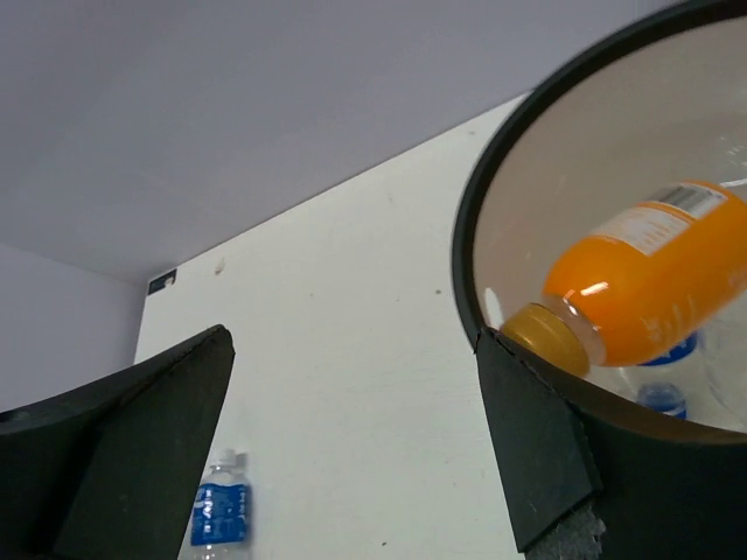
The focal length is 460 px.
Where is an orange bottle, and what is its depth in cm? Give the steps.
Position in the image: (657, 268)
Endpoints: (596, 229), (677, 342)
Apparent size = √((677 - 596)² + (342 - 229)²) = 139 px
Real size ≈ 5.7 cm
Distance from the camera = focal length × real size / apparent size = 460 × 5.7 / 139 = 18.9 cm
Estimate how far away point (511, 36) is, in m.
0.469
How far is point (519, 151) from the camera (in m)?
0.230
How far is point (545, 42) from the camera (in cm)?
47.5
